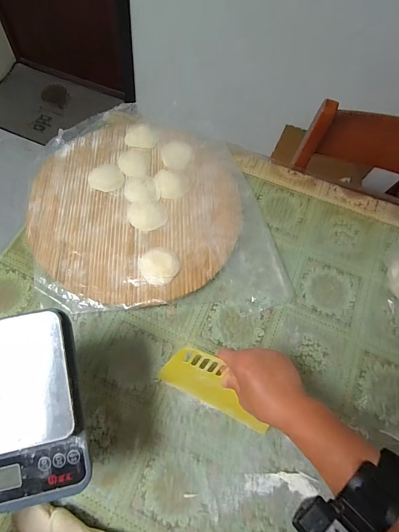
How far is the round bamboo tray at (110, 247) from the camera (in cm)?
58.5
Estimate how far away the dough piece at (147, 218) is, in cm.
55.8
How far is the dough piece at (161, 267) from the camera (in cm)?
52.2
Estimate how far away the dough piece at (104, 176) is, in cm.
59.3
